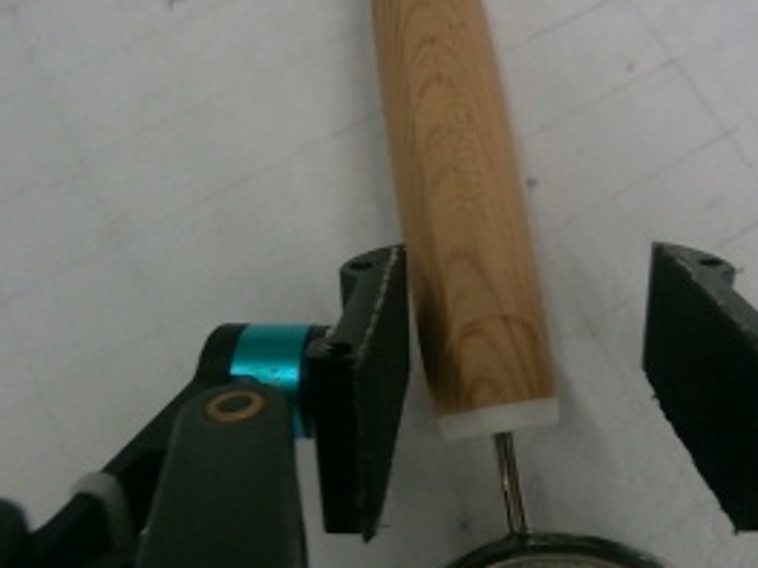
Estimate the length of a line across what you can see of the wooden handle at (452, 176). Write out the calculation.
True size: about 2.2 cm
Edge pixels: (395, 185), (517, 166)
Apparent size = sqrt((517 - 395)^2 + (185 - 166)^2) = 123 px
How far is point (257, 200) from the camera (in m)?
0.124
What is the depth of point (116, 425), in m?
0.113
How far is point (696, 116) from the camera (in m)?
0.134
